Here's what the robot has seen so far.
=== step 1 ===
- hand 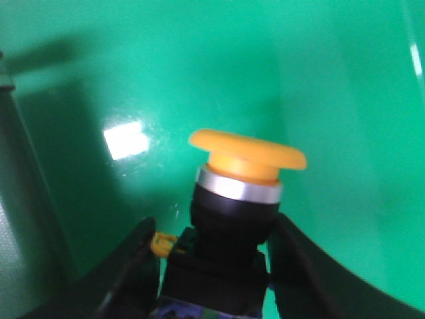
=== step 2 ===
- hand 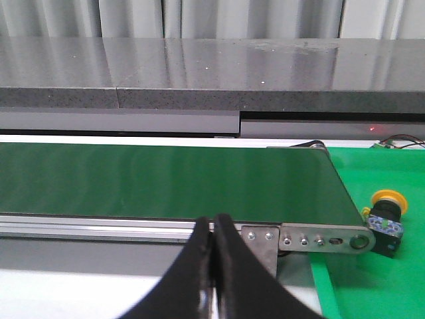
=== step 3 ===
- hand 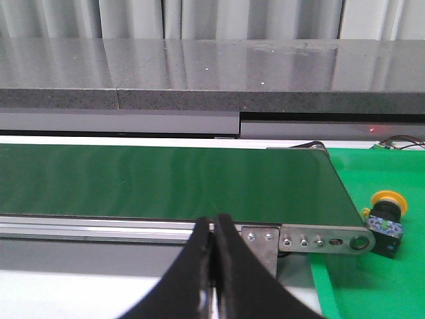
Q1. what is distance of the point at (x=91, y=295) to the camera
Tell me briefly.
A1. It's 0.32 metres away.

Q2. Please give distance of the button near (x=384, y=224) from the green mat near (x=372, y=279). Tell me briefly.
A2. 0.06 metres

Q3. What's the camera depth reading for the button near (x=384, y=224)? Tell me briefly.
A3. Approximately 0.35 metres.

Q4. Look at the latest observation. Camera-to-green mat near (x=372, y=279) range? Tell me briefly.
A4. Its depth is about 0.32 metres.

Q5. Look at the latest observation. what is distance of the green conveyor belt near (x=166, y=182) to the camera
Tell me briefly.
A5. Maybe 0.36 metres.

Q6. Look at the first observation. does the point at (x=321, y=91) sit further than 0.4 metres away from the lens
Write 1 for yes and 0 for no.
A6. 0

